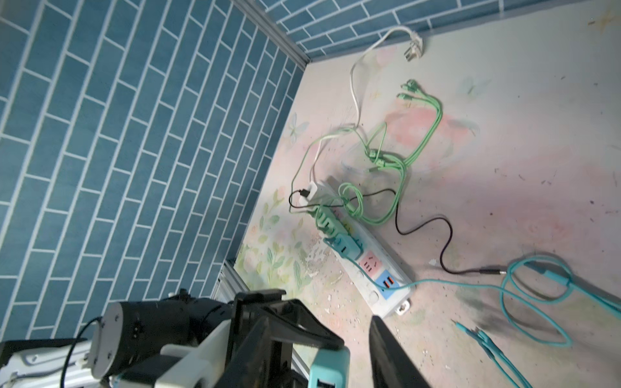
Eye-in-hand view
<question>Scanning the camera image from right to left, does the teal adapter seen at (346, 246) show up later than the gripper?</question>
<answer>No</answer>
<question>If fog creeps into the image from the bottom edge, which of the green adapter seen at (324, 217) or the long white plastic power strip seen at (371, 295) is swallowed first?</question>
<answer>The long white plastic power strip</answer>
